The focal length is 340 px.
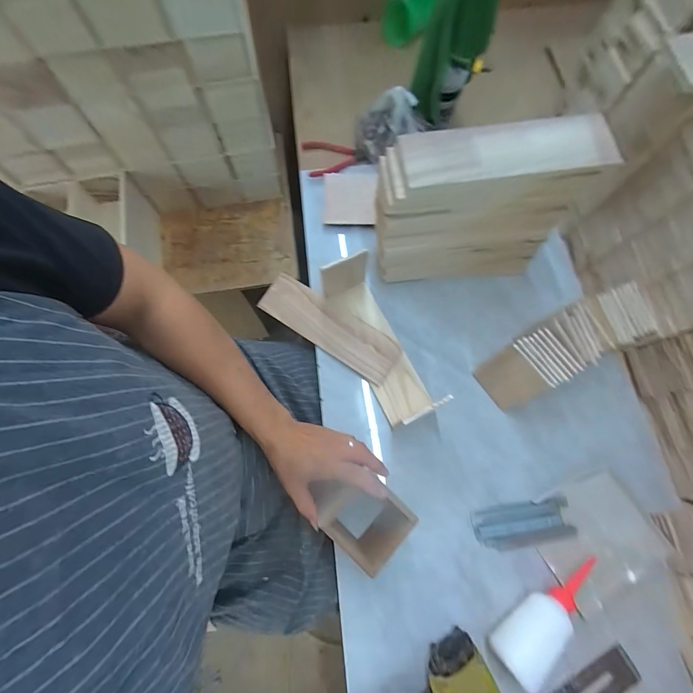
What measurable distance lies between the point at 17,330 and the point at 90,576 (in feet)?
0.451

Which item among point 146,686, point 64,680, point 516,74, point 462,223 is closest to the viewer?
point 64,680

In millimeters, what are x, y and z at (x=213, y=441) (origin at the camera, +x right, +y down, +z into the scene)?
(-128, 92, 326)

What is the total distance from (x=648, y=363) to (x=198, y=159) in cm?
95.1

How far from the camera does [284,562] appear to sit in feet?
1.492

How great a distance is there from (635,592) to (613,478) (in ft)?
0.474

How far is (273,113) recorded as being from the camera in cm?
119.0

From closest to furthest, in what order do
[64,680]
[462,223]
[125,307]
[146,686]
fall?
1. [64,680]
2. [146,686]
3. [125,307]
4. [462,223]

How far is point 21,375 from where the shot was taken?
171mm

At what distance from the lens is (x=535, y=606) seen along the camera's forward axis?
0.426m

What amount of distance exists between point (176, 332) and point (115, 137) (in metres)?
0.635

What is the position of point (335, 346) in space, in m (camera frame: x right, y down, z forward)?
(-0.018, 0.000, 0.549)

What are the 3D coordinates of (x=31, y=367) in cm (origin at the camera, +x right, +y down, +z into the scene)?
(-16.6, 1.1, 17.8)

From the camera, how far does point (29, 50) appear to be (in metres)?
0.557

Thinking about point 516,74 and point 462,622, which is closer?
point 462,622

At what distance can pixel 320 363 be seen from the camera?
550 mm

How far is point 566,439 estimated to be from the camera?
505 millimetres

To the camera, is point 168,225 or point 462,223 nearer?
point 462,223

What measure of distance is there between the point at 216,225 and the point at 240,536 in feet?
2.478

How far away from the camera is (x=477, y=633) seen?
44.4cm

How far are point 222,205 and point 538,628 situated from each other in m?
1.022

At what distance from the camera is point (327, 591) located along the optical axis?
1.543 feet

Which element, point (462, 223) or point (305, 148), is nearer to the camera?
point (462, 223)
